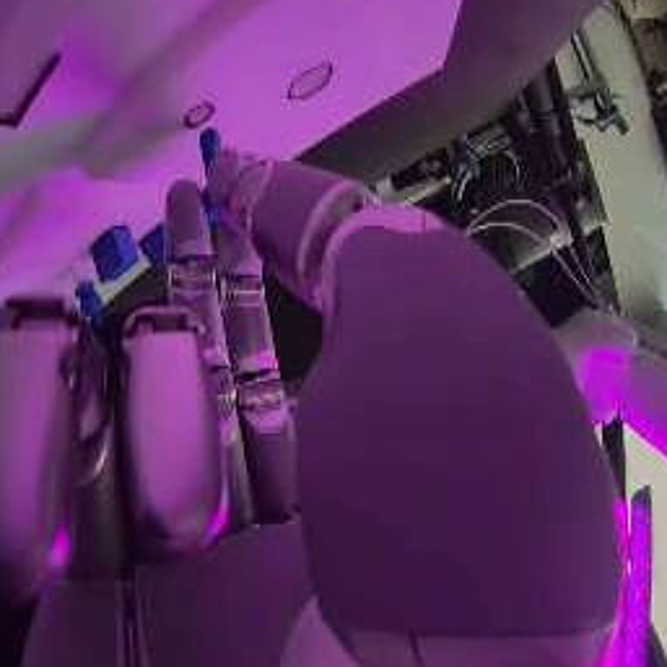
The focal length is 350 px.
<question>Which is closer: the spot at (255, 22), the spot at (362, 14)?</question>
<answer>spot at (255, 22)</answer>
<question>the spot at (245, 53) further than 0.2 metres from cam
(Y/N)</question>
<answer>N.</answer>
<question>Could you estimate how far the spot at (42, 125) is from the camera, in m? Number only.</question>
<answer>0.069</answer>
